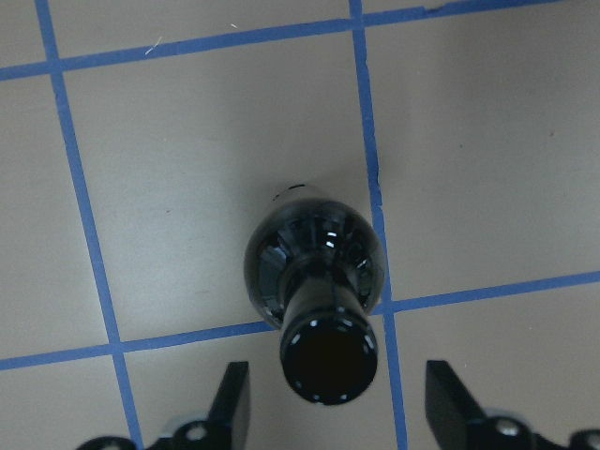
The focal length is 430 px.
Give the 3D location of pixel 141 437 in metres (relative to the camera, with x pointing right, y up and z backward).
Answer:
(-0.150, -0.196, -0.396)

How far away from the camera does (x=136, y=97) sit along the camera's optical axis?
0.346 m

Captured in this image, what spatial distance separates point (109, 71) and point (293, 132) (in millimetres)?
153

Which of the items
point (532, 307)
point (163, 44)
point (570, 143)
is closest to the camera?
point (163, 44)

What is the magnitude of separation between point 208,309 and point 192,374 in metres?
0.063

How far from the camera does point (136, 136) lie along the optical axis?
0.351m

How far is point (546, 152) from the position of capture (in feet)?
1.192

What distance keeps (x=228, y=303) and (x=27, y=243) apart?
175 millimetres

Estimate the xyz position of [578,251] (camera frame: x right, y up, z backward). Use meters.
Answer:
(0.241, -0.024, -0.379)

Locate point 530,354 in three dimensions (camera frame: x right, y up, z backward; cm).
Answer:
(20.6, -11.9, -39.4)

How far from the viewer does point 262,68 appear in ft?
1.132

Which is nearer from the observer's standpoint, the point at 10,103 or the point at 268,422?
the point at 10,103

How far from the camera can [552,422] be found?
407mm

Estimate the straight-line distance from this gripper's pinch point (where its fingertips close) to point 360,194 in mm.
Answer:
223

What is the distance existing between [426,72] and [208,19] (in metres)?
0.177

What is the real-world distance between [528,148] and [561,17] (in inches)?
4.15

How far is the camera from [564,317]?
1.276 ft

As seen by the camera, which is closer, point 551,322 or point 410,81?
point 410,81

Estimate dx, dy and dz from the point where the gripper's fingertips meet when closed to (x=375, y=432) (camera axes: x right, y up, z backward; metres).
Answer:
(0.054, -0.135, -0.242)

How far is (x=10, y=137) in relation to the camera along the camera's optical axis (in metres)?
0.348

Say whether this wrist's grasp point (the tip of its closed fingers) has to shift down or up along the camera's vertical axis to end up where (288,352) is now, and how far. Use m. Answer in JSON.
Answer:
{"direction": "up", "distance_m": 0.022}

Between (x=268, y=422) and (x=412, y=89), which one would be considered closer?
(x=412, y=89)

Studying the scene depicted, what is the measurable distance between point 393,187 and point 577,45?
18.6 centimetres

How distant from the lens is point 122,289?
372 mm

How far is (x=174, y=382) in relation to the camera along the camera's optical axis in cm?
38.9

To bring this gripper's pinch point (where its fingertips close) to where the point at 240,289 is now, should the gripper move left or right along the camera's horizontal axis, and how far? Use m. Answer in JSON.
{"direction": "left", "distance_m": 0.067}

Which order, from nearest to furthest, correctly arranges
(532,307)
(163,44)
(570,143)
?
(163,44)
(570,143)
(532,307)
